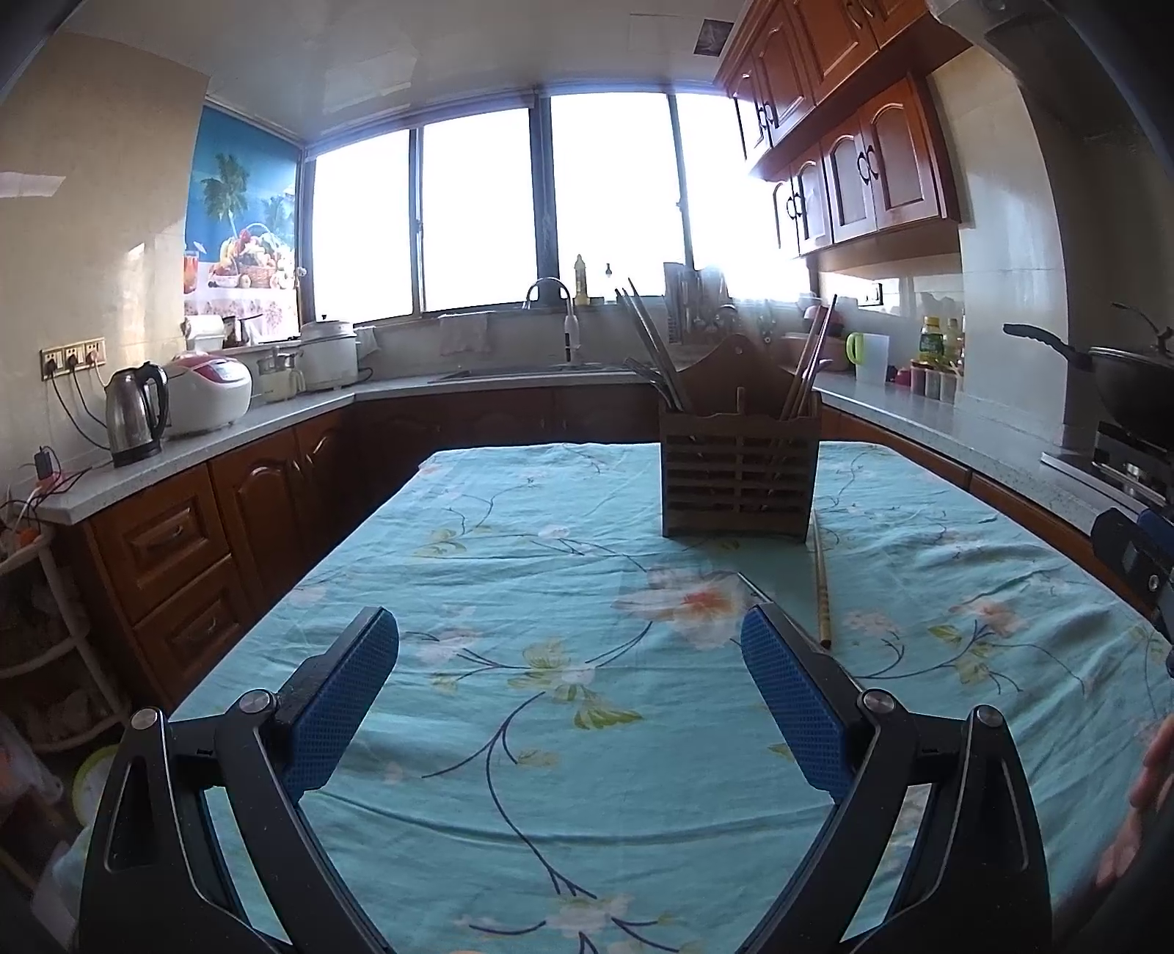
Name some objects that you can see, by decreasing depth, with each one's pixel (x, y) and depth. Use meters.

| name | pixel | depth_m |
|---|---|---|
| silver faucet | [571, 336] | 1.719 |
| white rice cooker | [327, 359] | 1.654 |
| green handled cup | [869, 353] | 1.136 |
| white rice cooker | [207, 392] | 0.884 |
| floral blue tablecloth | [570, 745] | 0.192 |

